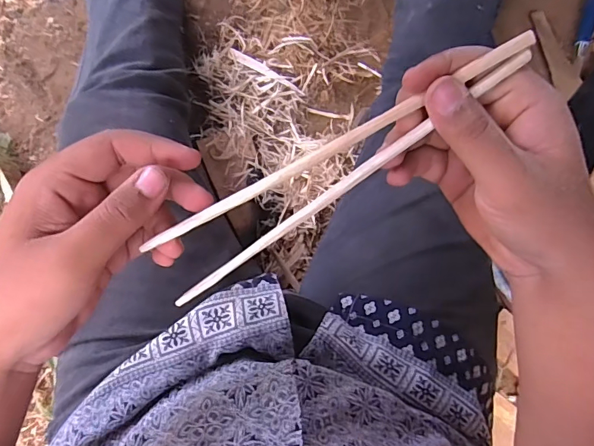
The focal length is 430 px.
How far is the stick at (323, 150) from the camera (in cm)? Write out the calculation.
Endpoints: (143, 251), (534, 34)
Physical span ≈ 23.7 cm
Span in the image = √((534 - 143)² + (251 - 34)²) = 447 px
Depth = focal length × physical span / span in the image = 430 × 23.7 / 447 = 22.8 cm
